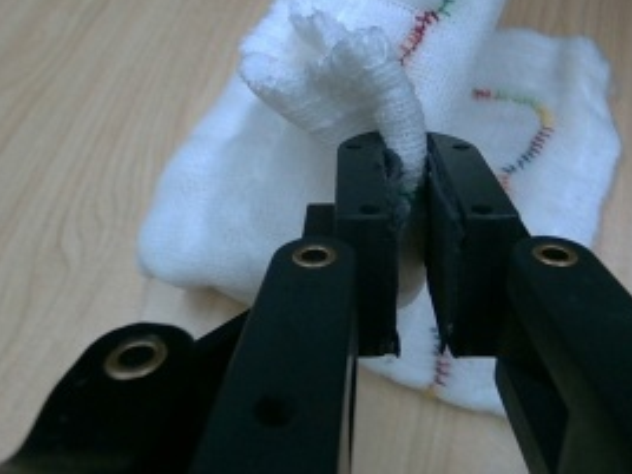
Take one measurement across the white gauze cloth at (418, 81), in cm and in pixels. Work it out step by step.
Actual span ≈ 15.4 cm
Endpoints: (204, 118), (597, 52)
Apparent span = √((597 − 204)² + (118 − 52)²) = 399 px
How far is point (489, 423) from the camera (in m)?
0.146
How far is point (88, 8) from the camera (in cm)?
24.9
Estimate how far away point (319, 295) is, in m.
0.067
